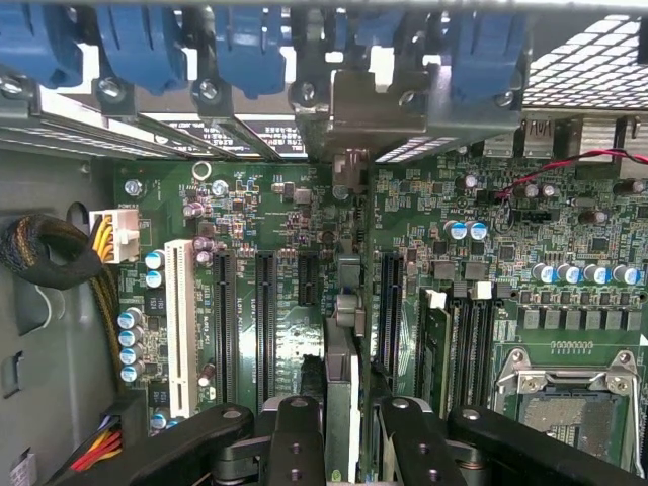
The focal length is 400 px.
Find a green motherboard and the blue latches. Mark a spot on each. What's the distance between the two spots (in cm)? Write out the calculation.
Green motherboard: at (304, 212), depth ≈ 19.4 cm
Blue latches: at (142, 46), depth ≈ 6.8 cm
Offset in the image plane ≈ 2.8 cm
Depth offset = 19.4 − 6.8 = 12.6 cm
Total distance = √(offset in the image plane² + depth offset²) = √(2.8² + 12.6²) = 12.9 cm
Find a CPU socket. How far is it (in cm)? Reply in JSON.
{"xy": [568, 406], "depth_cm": 20.5}
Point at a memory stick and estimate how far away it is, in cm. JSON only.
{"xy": [435, 343], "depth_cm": 18.2}
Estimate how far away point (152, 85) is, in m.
0.07
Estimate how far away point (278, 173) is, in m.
0.19
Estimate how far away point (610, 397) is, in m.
0.20
